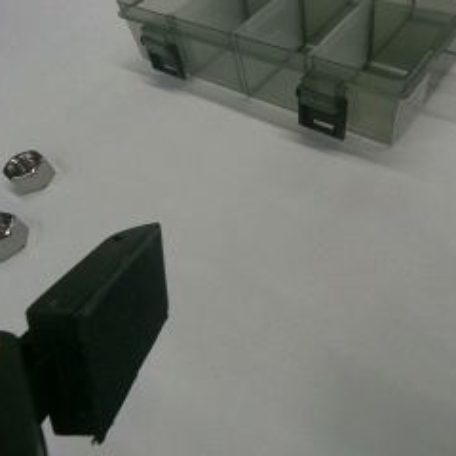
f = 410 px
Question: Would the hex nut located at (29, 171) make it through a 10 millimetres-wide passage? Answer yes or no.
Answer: No.

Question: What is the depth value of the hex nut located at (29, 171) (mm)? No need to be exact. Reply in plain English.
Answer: The z-distance from the camera to the hex nut located at (29, 171) is 218 millimetres.

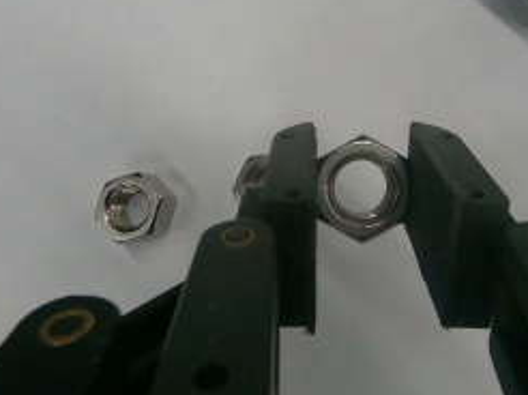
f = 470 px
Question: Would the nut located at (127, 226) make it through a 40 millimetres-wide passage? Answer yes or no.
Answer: Yes.

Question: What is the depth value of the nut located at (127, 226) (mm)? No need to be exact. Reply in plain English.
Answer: The z-distance from the camera to the nut located at (127, 226) is 151 millimetres.

